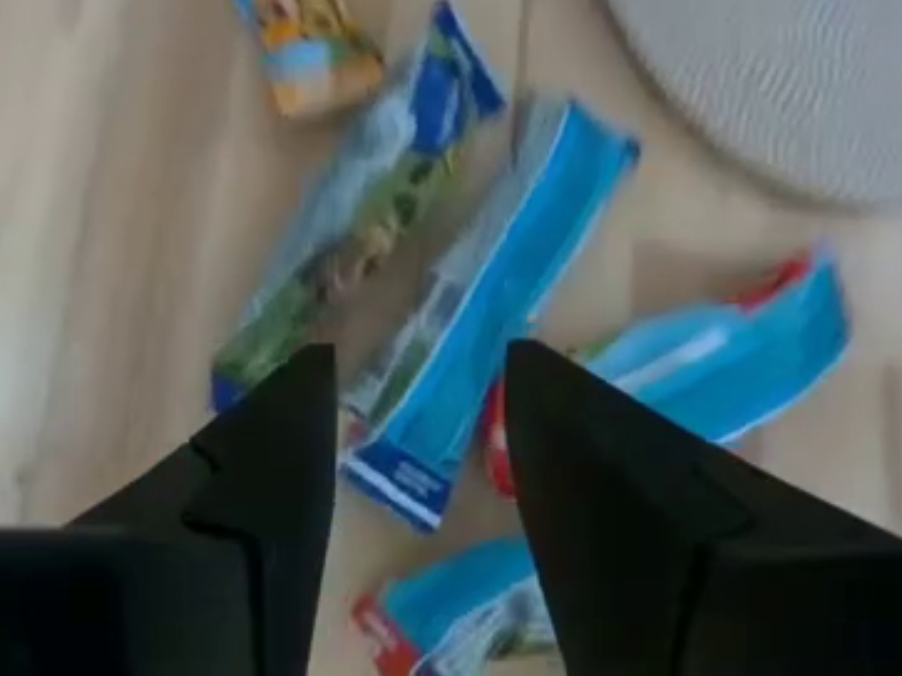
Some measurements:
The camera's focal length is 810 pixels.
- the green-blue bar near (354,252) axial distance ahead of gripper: 0.098 m.
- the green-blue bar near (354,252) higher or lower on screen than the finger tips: Higher.
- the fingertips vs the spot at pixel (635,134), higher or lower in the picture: Lower.
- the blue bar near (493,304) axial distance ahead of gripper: 0.103 m.
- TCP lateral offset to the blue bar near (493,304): 0.027 m to the right.
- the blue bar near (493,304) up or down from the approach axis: Down.
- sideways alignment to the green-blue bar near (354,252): 0.011 m to the left.
